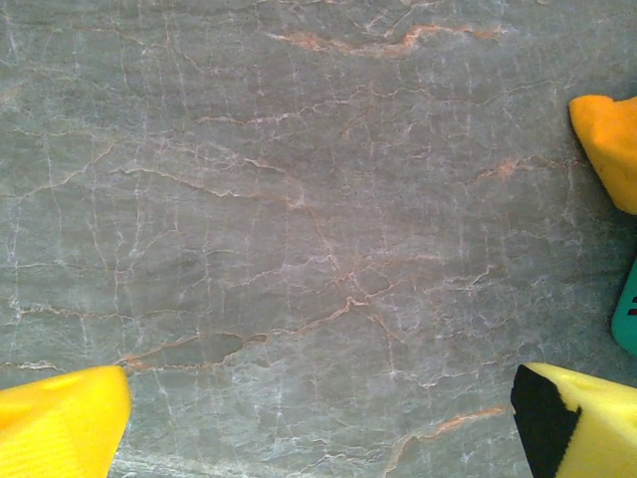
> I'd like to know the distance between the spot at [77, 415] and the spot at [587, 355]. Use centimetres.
33.5
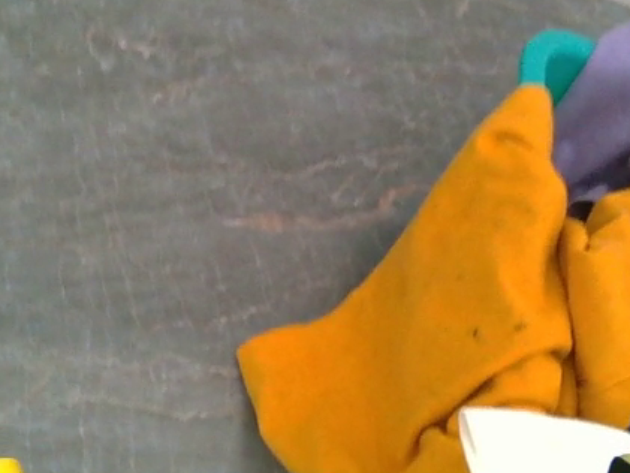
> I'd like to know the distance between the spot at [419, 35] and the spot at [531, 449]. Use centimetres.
33.6
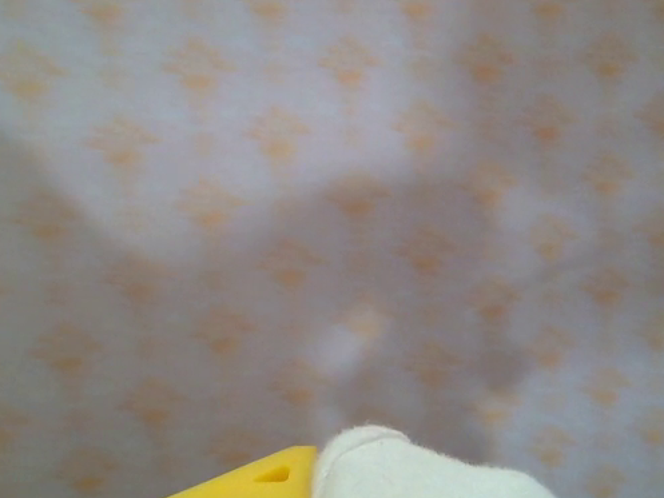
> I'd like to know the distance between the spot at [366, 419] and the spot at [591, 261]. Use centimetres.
30.5
